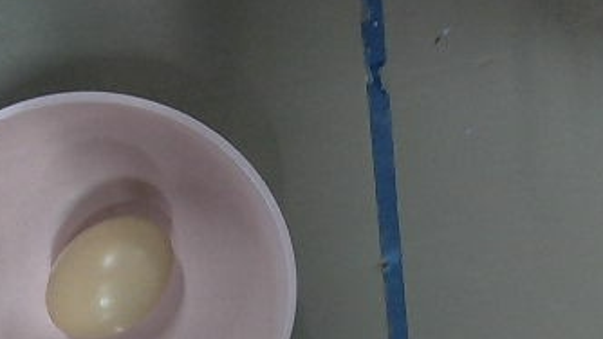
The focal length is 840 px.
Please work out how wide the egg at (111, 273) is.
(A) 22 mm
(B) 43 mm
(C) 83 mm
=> (B)
